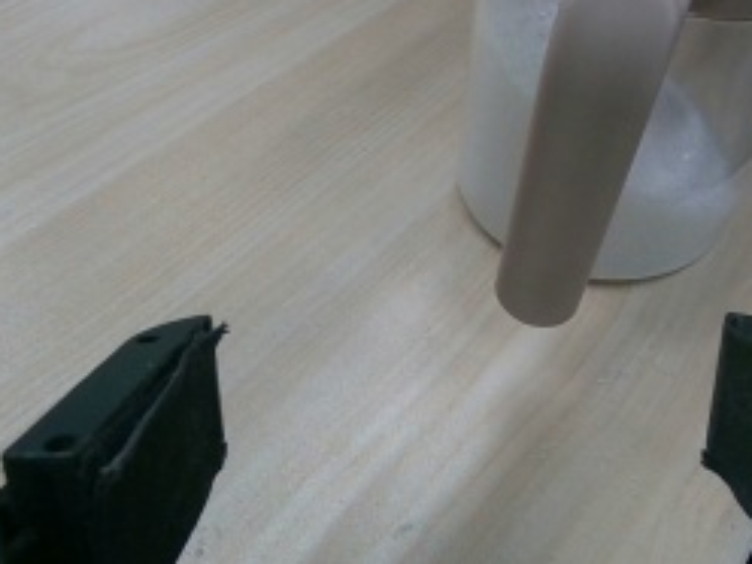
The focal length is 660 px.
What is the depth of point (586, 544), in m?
0.136
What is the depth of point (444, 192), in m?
0.200
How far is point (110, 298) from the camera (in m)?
0.170
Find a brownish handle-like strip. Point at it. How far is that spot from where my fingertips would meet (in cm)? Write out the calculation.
Where the fingertips would meet: pixel (471, 347), depth ≈ 11.4 cm
Brownish handle-like strip: pixel (623, 7), depth ≈ 9.5 cm
Ahead = object depth − fingertip depth = 9.5 − 11.4 = -1.9 cm
Right of the fingertips ≈ 2.1 cm
Down from the fingertips ≈ -5.1 cm
Total distance = √(ahead² + right² + down²) = √((-1.9)² + 2.1² + (-5.1)²) = 5.8 cm
